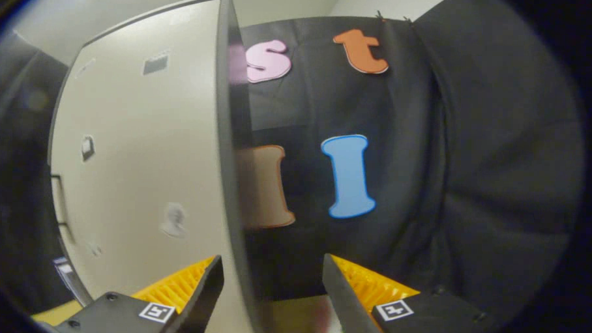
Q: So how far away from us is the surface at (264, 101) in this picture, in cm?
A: 73.9 cm
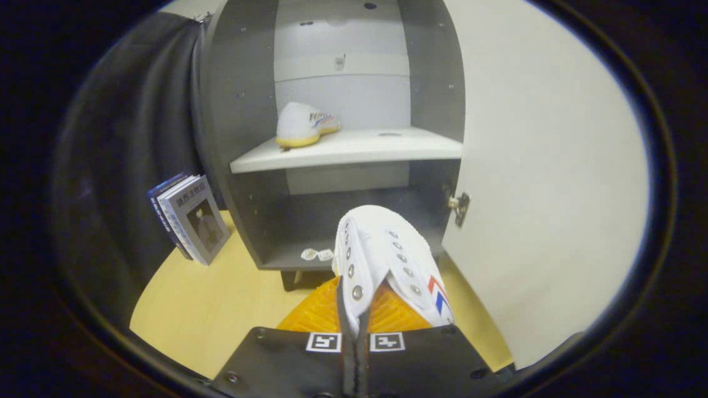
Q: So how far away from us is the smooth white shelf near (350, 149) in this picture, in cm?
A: 25.6 cm
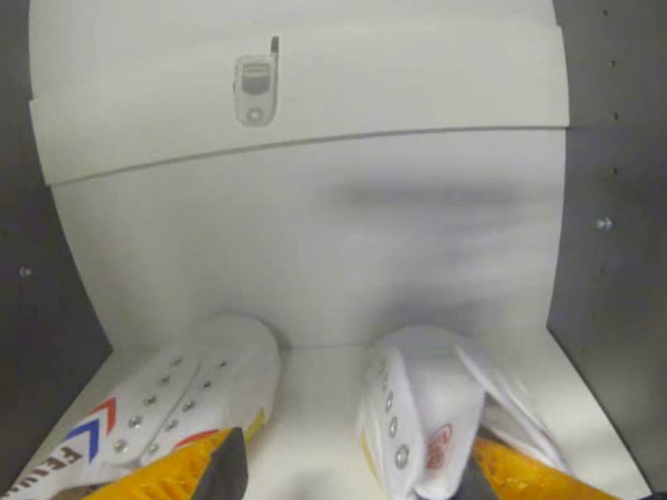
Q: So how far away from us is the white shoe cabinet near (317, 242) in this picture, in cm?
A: 26.2 cm
